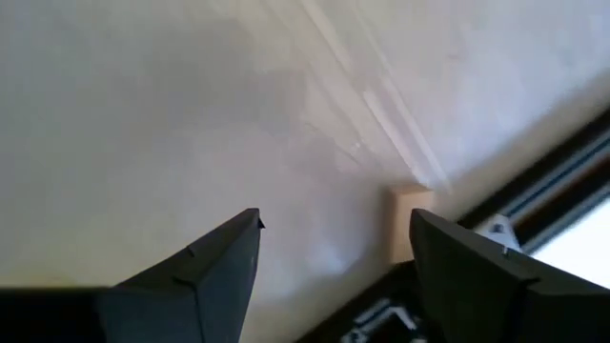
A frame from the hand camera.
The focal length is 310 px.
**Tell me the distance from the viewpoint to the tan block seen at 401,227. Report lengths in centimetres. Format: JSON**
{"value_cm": 24.5}

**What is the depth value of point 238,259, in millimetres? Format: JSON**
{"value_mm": 79}

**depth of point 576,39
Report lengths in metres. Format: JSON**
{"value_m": 0.233}

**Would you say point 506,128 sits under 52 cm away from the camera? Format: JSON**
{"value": true}

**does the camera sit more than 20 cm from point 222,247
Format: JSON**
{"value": false}

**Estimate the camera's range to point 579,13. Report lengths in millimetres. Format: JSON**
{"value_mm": 226}

